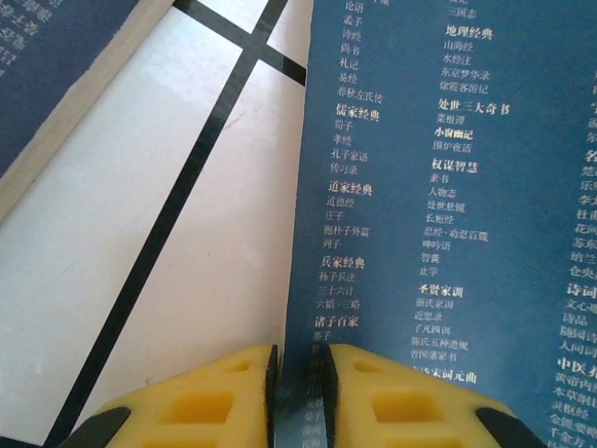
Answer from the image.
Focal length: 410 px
Please report the distance between the lens and the surface at 357,315. In cm, please. Roughly is fine.
Answer:
9
The surface at 414,195 and the surface at 332,2: distance? In cm, please. Roughly is fine.
Answer:
5
Depth of the surface at 458,37 from the viewer? In cm, please. Roughly is fine.
Answer:
9
At what distance from the camera does the surface at 81,258 appear? In cm, please. Roughly is fine.
Answer:
8
I need the actual distance from the surface at 81,258 to the surface at 401,216, not the on-screen one. In cm, please. Roughly is fine.
Answer:
7
